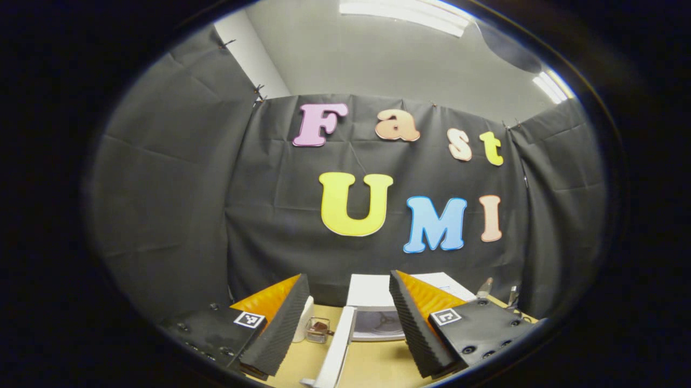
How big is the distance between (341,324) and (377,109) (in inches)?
46.97

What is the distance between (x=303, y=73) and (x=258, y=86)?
1.46m

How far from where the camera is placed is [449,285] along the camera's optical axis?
48.1cm

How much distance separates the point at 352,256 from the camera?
2.500 feet

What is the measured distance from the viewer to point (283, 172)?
2.793ft

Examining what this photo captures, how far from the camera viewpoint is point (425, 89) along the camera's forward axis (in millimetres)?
1780

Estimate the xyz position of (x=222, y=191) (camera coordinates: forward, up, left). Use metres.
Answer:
(0.736, 0.036, 0.644)

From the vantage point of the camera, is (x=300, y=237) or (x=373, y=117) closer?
(x=300, y=237)

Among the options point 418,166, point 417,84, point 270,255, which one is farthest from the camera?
point 417,84

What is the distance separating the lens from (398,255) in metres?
0.76

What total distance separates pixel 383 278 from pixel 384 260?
14.9 cm

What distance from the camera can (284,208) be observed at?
79.9 cm

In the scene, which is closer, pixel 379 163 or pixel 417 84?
pixel 379 163

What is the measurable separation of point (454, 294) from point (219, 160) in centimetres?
121.1

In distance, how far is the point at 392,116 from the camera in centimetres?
92.2

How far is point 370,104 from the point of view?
95.2cm

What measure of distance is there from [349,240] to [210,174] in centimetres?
77.4

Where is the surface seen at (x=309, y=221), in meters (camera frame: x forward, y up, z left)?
(0.787, -0.128, 0.168)

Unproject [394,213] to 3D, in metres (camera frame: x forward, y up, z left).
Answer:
(0.808, -0.085, -0.235)

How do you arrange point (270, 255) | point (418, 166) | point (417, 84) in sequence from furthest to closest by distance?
point (417, 84) > point (418, 166) > point (270, 255)

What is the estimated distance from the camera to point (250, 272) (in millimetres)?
737

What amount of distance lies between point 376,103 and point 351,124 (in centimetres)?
26.3

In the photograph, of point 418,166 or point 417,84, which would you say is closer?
point 418,166
